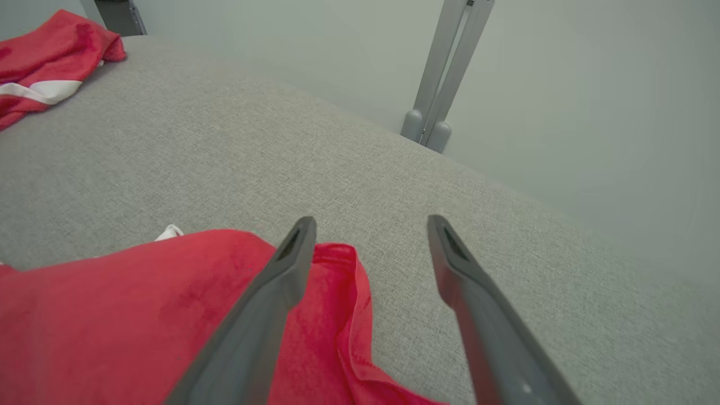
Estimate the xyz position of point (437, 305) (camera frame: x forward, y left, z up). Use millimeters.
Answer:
(197, -55, -74)

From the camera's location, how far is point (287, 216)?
0.740ft

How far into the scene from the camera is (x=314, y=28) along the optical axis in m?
0.60

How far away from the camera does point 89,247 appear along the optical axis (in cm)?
18.9

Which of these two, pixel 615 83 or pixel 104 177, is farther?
pixel 615 83

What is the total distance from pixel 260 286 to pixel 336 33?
64.0cm

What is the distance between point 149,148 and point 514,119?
1.860 ft

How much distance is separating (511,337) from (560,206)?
0.65m

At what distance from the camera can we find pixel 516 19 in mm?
425

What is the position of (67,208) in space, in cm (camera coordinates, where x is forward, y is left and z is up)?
(20.5, 22.7, -0.6)

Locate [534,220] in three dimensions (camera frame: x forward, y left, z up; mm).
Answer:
(276, -176, -19)

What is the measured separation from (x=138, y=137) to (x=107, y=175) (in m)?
0.05

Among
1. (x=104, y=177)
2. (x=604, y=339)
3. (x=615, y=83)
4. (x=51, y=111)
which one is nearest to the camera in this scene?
(x=604, y=339)

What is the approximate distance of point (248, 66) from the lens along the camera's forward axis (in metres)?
0.40

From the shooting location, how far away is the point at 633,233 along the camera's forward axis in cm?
53.3

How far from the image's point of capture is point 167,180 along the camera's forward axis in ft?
0.76

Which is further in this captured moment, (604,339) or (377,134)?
(377,134)

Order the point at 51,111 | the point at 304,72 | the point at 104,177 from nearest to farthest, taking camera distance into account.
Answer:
the point at 104,177, the point at 51,111, the point at 304,72

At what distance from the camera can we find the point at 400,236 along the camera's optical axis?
0.23 meters

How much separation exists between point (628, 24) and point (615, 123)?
0.493 ft

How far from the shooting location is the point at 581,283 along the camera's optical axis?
23.1cm

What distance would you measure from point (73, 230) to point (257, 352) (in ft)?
0.76

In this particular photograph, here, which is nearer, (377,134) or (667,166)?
(377,134)
